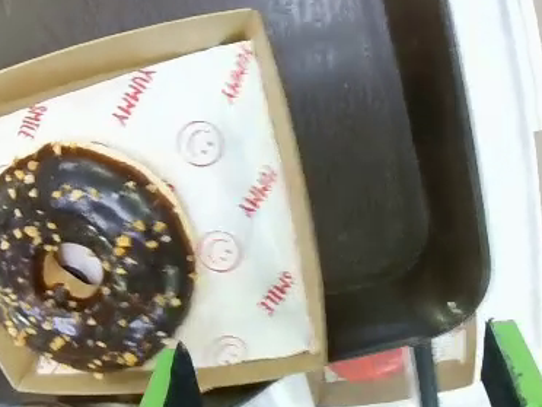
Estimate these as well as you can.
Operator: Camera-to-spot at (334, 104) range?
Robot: 8.6 in
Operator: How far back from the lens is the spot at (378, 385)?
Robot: 17.0 in
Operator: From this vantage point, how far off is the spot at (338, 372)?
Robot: 16.9 in
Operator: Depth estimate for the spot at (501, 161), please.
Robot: 15.3 in
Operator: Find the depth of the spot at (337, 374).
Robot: 17.0 in
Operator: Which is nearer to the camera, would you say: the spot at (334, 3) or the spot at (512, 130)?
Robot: The spot at (334, 3)
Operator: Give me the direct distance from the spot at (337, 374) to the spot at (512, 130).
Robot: 9.7 in
